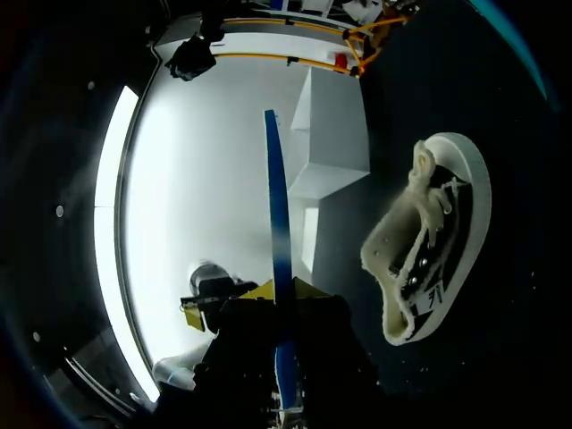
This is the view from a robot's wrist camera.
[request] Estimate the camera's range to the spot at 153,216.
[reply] The camera is 133.3 cm from the spot at 153,216.
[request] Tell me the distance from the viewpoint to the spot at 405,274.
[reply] The camera is 12.6 cm from the spot at 405,274.
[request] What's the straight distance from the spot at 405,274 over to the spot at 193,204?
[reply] Approximately 153.8 cm.
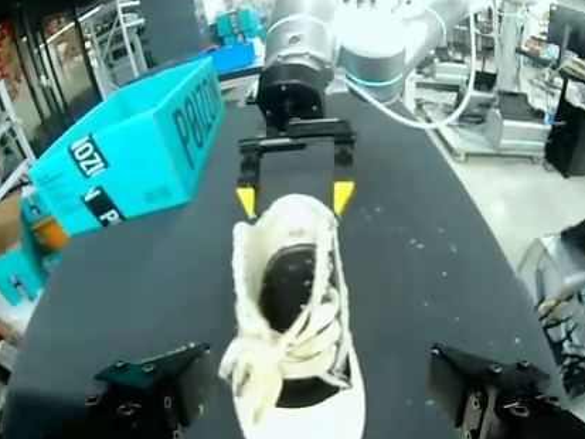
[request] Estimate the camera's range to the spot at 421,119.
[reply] The camera is 212.6 cm from the spot at 421,119.
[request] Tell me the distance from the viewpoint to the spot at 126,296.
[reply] The camera is 32.8 cm from the spot at 126,296.
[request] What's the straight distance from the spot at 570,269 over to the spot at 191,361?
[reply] Approximately 108.2 cm.
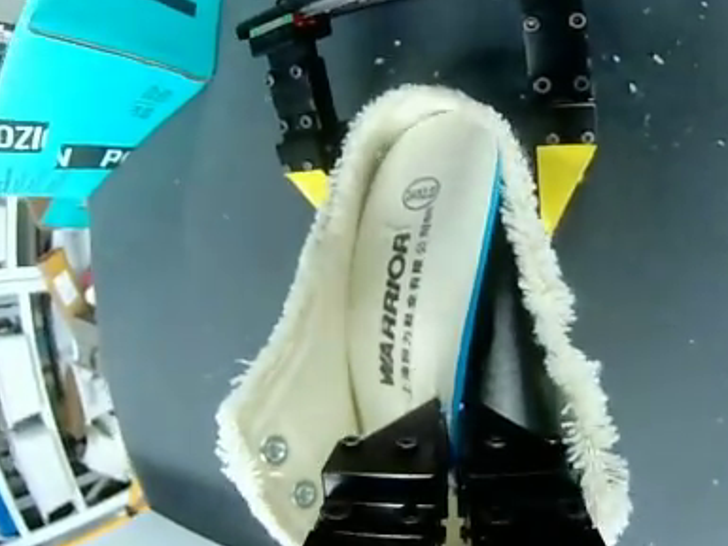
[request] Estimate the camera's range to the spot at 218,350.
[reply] The camera is 25.3 cm from the spot at 218,350.
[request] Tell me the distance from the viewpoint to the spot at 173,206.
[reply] The camera is 26.9 cm from the spot at 173,206.
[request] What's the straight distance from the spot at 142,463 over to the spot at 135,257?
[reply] Approximately 22.4 cm.
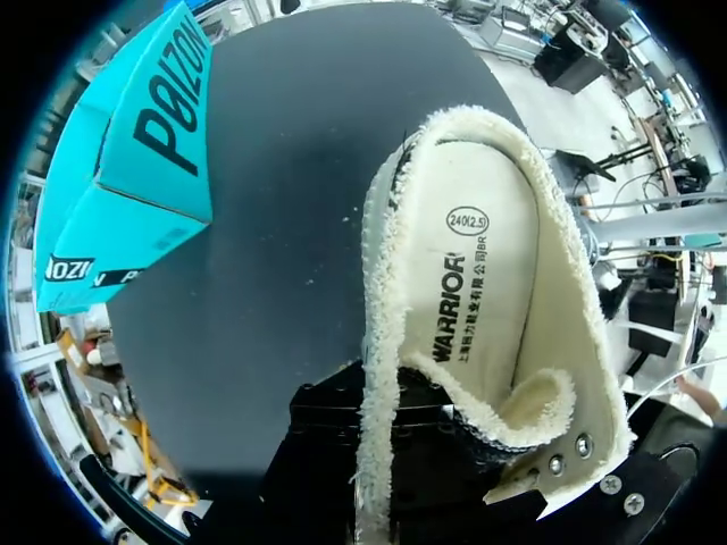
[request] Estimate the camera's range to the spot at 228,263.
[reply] The camera is 21.2 cm from the spot at 228,263.
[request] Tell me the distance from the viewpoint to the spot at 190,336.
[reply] The camera is 20.8 cm from the spot at 190,336.
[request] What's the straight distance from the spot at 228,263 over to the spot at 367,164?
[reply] Approximately 17.2 cm.
